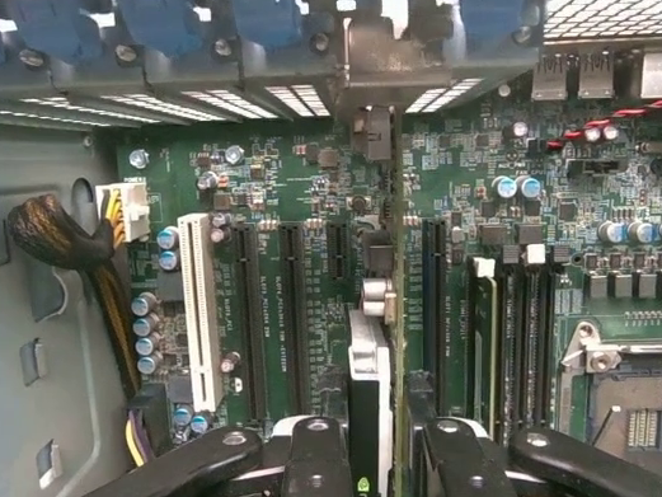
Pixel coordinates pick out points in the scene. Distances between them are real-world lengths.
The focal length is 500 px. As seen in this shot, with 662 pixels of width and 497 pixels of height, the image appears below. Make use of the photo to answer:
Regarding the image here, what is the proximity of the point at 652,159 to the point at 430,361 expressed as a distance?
12.8 centimetres

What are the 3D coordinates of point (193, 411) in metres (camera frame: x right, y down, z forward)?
(-0.064, 0.075, 0.234)

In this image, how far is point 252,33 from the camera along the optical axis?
0.094m

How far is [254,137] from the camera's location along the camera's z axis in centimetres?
21.4

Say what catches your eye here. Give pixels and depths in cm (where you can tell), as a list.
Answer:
- gpu (370, 407)
- motherboard (320, 197): 21.7 cm

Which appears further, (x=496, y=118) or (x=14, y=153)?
(x=496, y=118)

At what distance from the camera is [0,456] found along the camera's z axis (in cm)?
15.7

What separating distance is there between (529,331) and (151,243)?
17.2 centimetres

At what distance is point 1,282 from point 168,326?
0.264 feet

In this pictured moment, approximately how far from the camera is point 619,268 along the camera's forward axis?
214 millimetres

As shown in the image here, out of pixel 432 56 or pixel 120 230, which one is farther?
pixel 120 230

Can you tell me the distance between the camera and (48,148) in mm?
184

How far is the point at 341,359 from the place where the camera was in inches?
8.99

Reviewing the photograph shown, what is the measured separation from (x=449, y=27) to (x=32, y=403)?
17.6cm

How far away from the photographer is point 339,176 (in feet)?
0.705

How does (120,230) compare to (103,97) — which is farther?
(120,230)

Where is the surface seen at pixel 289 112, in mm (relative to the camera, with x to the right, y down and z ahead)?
(-15, -49, 180)

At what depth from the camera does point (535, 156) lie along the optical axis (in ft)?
0.684
